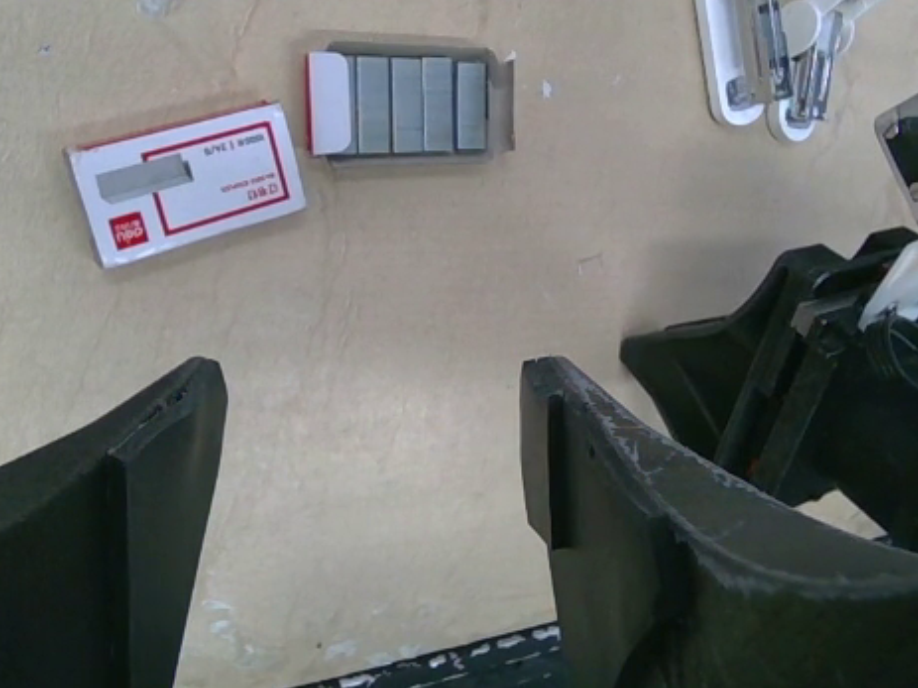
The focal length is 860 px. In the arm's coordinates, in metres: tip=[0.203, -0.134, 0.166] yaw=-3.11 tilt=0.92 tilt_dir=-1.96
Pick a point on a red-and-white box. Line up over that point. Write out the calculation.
Red-and-white box: at (183, 183)
Where the gripper would land: (179, 296)
Gap right in the image ~ -0.003 m
Gap up in the image ~ 0.037 m
Image right, in the arm's axes = (cos(yaw), sin(yaw)) = (cos(-3.11), sin(-3.11)) = (-1.000, -0.032)
Image up, in the arm's axes = (-sin(yaw), cos(yaw)) = (0.032, -1.000)
Move = gap right * image right + gap up * image up = -0.003 * (-1.000, -0.032) + 0.037 * (0.032, -1.000) = (0.004, -0.037) m
New position = tip + move = (0.203, -0.134) + (0.004, -0.037) = (0.207, -0.171) m
Distance to move = sqrt(0.004**2 + (-0.037)**2) = 0.037 m
Lined up before the move (within 0.02 m)? 0.037 >= 0.02, so no
